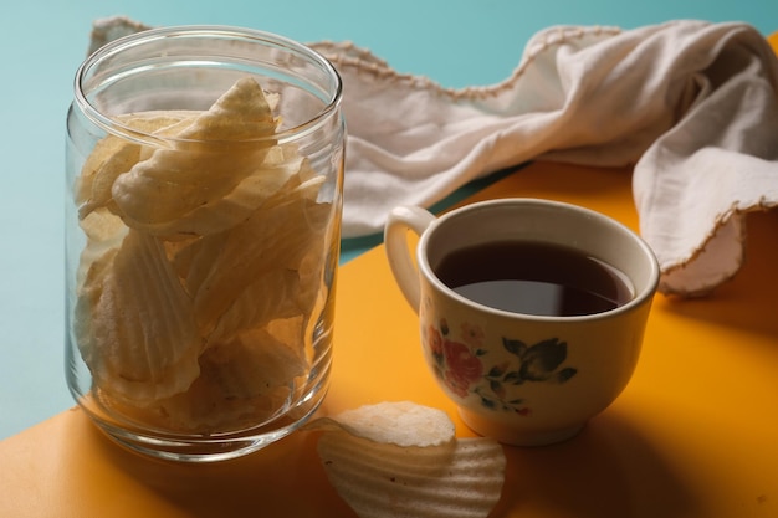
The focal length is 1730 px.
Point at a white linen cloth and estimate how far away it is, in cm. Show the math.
Pixel: (579, 118)
Endpoints: (92, 44), (773, 143)
Size in pixels = √((773 - 92)² + (143 - 44)²) = 688 px
Actual size ≈ 30.8 cm
Distance = focal length · actual size / size in pixels = 1730 · 30.8 / 688 = 77.4 cm
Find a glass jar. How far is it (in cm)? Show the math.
Pixel: (200, 239)
Endpoints: (193, 458), (211, 26)
Size in pixels = √((211 - 193)² + (458 - 26)²) = 432 px
Actual size ≈ 13.8 cm
Distance = focal length · actual size / size in pixels = 1730 · 13.8 / 432 = 55.3 cm
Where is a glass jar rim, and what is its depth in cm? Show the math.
Pixel: (205, 32)
Endpoints: (76, 77), (339, 77)
Size in pixels = 339 - 76 = 263 px
Actual size ≈ 8.7 cm
Distance = focal length · actual size / size in pixels = 1730 · 8.7 / 263 = 57.2 cm
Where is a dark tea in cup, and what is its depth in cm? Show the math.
Pixel: (535, 280)
Endpoints: (433, 267), (631, 290)
Size in pixels = √((631 - 433)² + (290 - 267)²) = 199 px
Actual size ≈ 6.8 cm
Distance = focal length · actual size / size in pixels = 1730 · 6.8 / 199 = 59.1 cm
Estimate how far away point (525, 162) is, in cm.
78.4
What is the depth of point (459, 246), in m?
0.597
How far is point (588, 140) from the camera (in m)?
0.780
